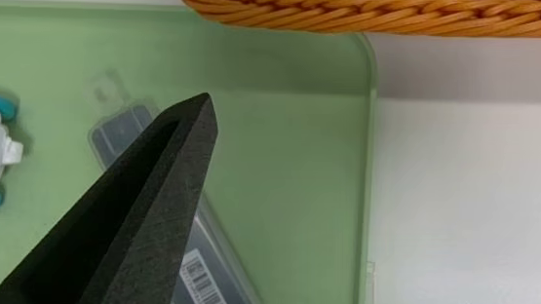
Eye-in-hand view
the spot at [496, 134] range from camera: 0.31 m
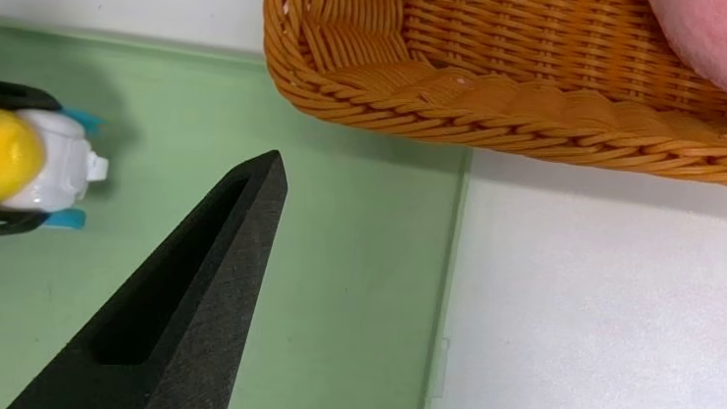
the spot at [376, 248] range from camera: 0.34 m
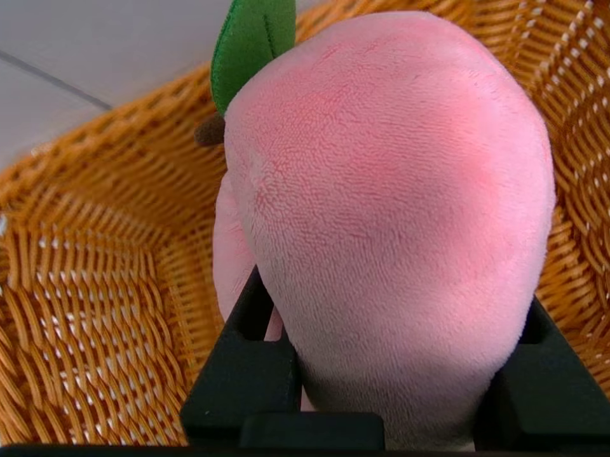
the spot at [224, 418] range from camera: 0.06 m
